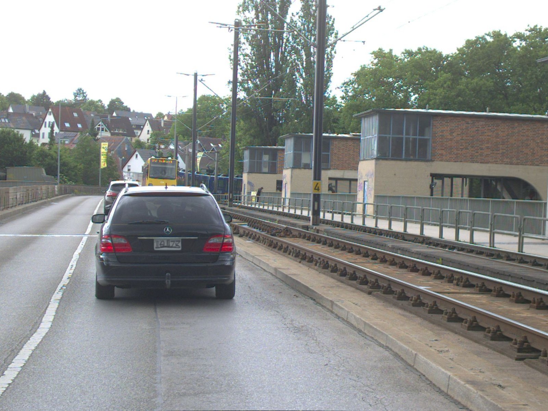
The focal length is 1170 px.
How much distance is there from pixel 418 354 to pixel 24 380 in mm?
3189

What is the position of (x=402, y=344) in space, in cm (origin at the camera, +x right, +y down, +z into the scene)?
(112, 121, 1029)

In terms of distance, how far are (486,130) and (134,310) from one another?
1866 inches

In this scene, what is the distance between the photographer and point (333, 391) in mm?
8734

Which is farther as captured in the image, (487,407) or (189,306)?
(189,306)

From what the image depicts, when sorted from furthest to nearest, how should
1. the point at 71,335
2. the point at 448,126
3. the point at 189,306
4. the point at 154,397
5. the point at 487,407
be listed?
the point at 448,126, the point at 189,306, the point at 71,335, the point at 154,397, the point at 487,407

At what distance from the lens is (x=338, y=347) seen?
11167 mm

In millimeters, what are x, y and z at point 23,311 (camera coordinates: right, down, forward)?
(-2906, 1220, 13576)

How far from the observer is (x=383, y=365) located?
9.87 meters

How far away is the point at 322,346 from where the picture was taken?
36.7 ft

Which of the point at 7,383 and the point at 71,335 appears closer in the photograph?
the point at 7,383

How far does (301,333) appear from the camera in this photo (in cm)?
1219

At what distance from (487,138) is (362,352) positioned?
164 feet

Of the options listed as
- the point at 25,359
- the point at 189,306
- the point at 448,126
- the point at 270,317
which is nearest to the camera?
the point at 25,359

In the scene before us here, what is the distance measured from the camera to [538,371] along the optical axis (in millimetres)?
9508

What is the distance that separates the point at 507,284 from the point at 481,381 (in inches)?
306

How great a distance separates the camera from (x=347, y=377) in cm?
944

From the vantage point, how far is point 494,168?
195 ft

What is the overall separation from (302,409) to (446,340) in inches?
146

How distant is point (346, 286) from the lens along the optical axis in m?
15.8

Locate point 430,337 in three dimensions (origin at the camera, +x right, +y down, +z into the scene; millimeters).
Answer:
(1428, 1196, 10776)

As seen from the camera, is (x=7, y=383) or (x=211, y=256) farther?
(x=211, y=256)

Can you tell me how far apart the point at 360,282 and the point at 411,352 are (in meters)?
7.24
